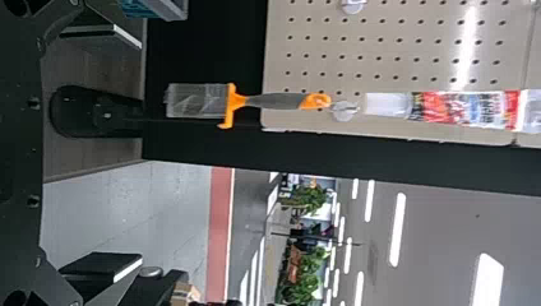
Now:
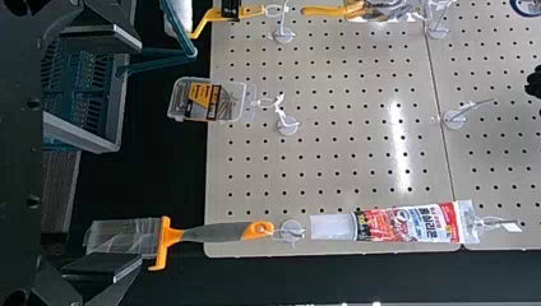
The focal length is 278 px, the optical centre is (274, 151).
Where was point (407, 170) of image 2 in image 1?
[476, 60]
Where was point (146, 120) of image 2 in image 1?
out of view
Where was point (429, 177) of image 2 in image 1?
[499, 70]
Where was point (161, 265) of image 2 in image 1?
[229, 124]
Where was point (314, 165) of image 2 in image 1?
[375, 48]
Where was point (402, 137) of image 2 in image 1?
[481, 21]
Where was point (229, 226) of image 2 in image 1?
[288, 95]
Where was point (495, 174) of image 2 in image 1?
out of view
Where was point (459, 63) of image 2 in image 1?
out of view
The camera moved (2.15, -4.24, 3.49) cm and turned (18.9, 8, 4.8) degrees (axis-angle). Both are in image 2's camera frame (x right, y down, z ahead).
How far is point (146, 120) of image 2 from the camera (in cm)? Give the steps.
In image 1: out of view, so can't triangulate
Estimated depth ≈ 52.0 cm
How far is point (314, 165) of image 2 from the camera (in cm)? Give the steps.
In image 1: (375, 48)
Lens distortion: small
Without the rotation = (375, 48) rotated by (-18.9, -8, -4.8) degrees = (323, 140)
Parallax in y = 140 - 165 = -25 px
Pixels from centre = 140 - 151 = -11 px
Depth = (focal length · move down - pixels from centre · move ahead) / parallax = (278 · (-4.24) - (-11) · 3.49) / (-25) = (-1178.72 - (-38.39)) / (-25) = -1140.33 / (-25) = 45.6 cm
